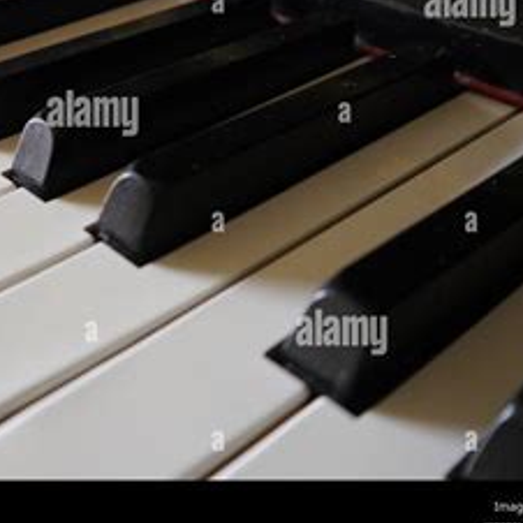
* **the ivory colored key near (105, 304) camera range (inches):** 9.5
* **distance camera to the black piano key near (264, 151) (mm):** 267
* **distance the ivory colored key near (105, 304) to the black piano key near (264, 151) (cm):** 5.1
